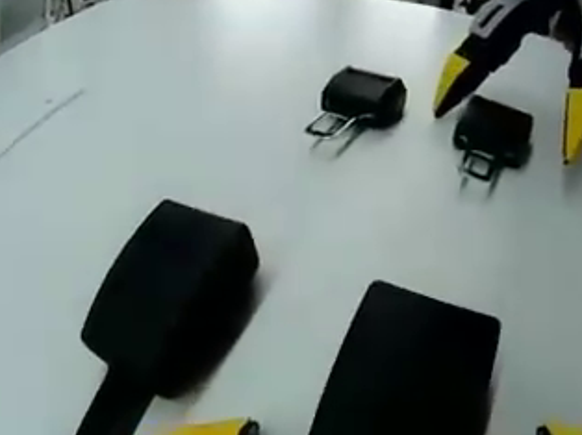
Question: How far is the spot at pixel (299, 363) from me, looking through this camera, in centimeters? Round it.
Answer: 15 cm

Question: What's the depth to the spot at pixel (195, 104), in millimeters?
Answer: 314 mm

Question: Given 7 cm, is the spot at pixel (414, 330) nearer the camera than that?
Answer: no

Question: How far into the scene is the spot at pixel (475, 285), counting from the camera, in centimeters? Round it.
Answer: 17 cm

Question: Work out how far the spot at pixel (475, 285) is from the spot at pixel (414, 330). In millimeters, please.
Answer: 66 mm

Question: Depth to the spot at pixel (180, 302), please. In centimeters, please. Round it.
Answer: 14 cm

